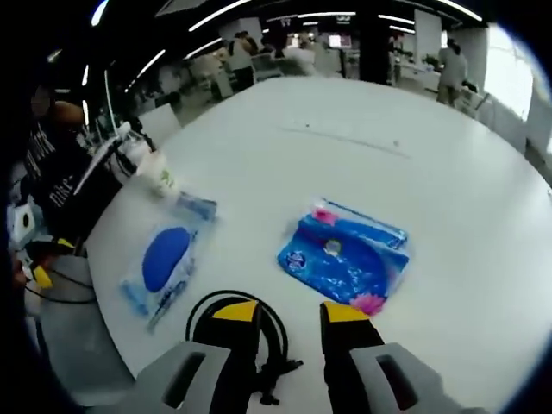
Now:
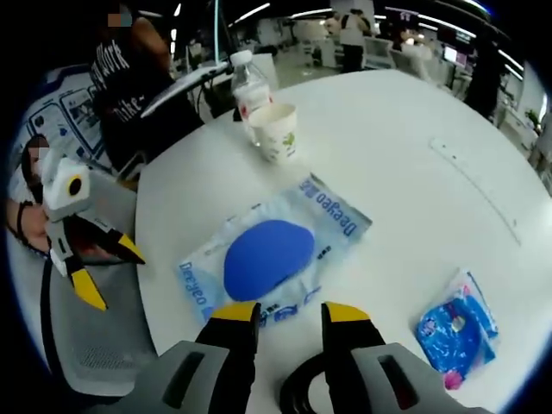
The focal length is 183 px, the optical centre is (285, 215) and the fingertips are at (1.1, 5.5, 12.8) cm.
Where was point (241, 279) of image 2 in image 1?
[153, 277]
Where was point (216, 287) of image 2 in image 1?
[142, 289]
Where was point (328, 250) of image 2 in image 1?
[196, 234]
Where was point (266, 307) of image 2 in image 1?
[169, 288]
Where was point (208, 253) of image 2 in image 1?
[133, 269]
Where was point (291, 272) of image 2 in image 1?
[178, 258]
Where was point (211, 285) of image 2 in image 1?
[139, 289]
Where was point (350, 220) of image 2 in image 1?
[203, 208]
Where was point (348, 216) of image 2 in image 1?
[202, 206]
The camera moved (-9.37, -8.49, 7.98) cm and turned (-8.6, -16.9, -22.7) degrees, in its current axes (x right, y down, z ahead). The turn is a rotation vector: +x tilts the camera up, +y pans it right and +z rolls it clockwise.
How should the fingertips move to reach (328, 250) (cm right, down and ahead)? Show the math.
Same point in image 1: (196, 234)
Lens distortion: too large to triangulate
Estimated depth ≈ 18.8 cm
Right of the camera ≈ 4.6 cm
Down from the camera ≈ 3.7 cm
Offset = (right, down, depth) − fingertips = (4.6, 3.7, 18.8) − (1.1, 5.5, 12.8) = (3.5, -1.8, 6.0) cm
Between the fingers? no
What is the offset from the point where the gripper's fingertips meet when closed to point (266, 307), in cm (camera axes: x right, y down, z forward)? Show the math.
Same point in image 1: (169, 288)
Lens distortion: large, but it mostly cancels out here
Corrected for the turn = (169, 288) rotated by (8.6, 16.9, 22.7) degrees = (225, 219)
Parallax in y = 219 − 307 = -88 px
Pixels from centre = 219 − 215 = 4 px
Depth = (focal length × move down − pixels from centre × move ahead) ÷ parallax = (183 × (-8.49) − 4 × 7.98) ÷ (-88) = (-1553.67 − 31.92) ÷ (-88) = -1585.59 ÷ (-88) = 18.0 cm
Right of the camera ≈ -2.1 cm
Down from the camera ≈ 10.0 cm
Offset = (right, down, depth) − fingertips = (-2.1, 10.0, 18.0) − (1.1, 5.5, 12.8) = (-3.2, 4.5, 5.2) cm
Between the fingers? no
